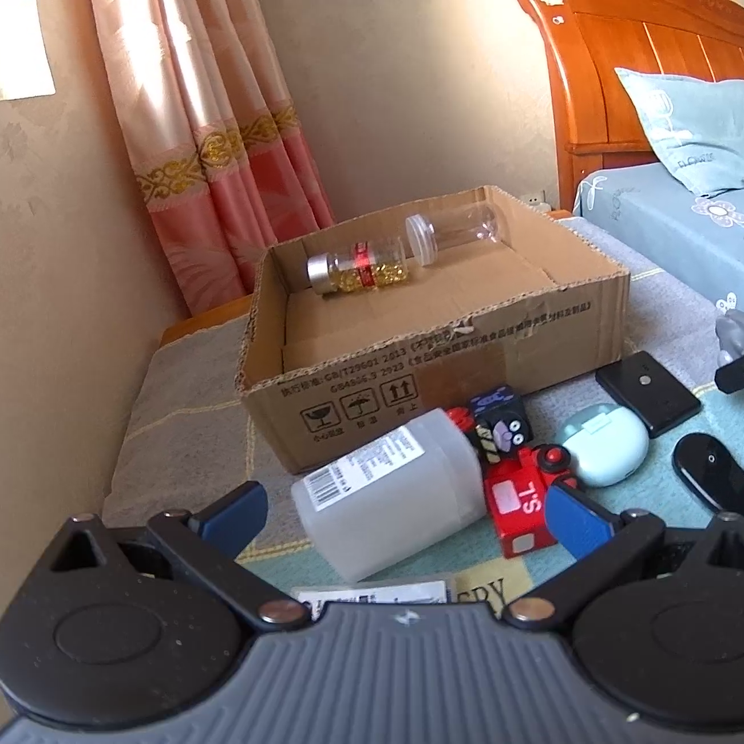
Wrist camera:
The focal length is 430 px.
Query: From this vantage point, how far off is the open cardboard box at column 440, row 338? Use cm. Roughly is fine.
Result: Looks like 23 cm.
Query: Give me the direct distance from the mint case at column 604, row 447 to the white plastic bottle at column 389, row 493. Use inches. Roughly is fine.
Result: I'd say 5 in.
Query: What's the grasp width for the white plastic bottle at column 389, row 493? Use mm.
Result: Looks like 83 mm.
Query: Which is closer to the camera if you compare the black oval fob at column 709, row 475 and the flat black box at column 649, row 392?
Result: The black oval fob is nearer the lens.
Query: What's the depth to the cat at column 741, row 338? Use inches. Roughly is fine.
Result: About 8 in from the camera.
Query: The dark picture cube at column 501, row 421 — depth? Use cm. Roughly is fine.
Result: About 22 cm from the camera.
